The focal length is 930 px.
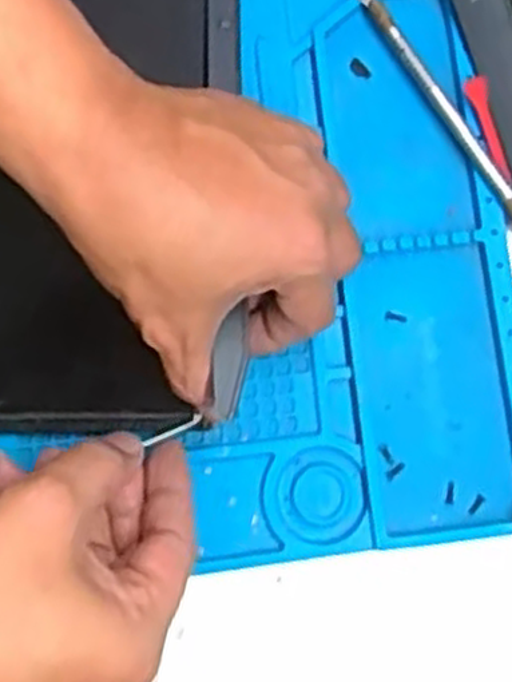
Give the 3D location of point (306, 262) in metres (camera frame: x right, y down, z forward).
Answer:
(0.019, -0.029, 0.342)

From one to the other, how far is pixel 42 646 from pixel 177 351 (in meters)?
0.11

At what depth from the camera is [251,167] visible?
33.7cm

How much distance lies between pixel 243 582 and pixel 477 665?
10.3cm

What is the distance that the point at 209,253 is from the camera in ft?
1.08

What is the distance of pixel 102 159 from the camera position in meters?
0.31

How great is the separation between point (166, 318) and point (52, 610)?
0.10 meters

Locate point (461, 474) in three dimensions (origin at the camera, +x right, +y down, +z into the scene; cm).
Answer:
(9.0, 5.6, 41.8)

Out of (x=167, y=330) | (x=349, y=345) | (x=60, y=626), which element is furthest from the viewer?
(x=349, y=345)

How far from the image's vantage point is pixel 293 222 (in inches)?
13.21

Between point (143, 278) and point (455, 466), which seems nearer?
point (143, 278)

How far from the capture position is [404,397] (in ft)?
1.38

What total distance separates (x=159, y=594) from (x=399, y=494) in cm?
12.2

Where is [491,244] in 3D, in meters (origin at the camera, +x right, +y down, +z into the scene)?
(0.106, -0.044, 0.415)

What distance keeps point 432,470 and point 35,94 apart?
234mm

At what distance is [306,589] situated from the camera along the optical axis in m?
0.42

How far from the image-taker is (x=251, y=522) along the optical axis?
0.42 meters

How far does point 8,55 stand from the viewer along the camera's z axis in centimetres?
29.9

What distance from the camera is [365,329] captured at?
41.9 cm

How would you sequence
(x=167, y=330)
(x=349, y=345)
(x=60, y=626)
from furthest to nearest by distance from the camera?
1. (x=349, y=345)
2. (x=167, y=330)
3. (x=60, y=626)

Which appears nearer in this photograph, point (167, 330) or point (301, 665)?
point (167, 330)

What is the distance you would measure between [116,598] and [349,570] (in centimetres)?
11.9
